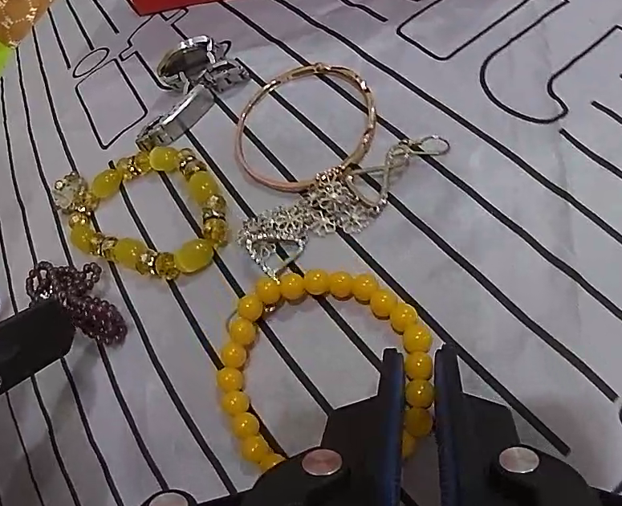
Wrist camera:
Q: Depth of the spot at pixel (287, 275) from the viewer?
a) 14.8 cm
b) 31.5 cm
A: a) 14.8 cm
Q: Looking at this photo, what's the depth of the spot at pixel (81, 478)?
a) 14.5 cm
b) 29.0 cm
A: a) 14.5 cm
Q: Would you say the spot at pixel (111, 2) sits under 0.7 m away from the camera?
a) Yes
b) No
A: a) Yes
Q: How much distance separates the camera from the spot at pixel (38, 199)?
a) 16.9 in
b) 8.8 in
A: b) 8.8 in
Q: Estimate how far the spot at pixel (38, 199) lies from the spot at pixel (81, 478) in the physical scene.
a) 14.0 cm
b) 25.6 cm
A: a) 14.0 cm
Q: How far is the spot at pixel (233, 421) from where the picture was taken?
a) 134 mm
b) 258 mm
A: a) 134 mm
